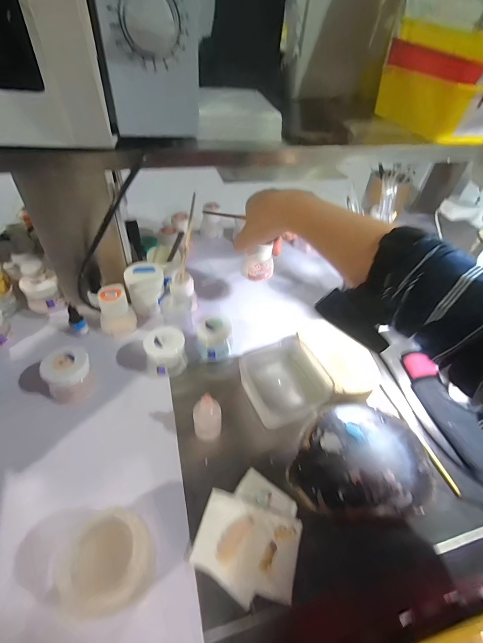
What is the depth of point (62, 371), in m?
0.347
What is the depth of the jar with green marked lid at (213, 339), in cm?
42.0
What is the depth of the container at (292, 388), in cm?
38.8
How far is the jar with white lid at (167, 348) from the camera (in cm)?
40.5
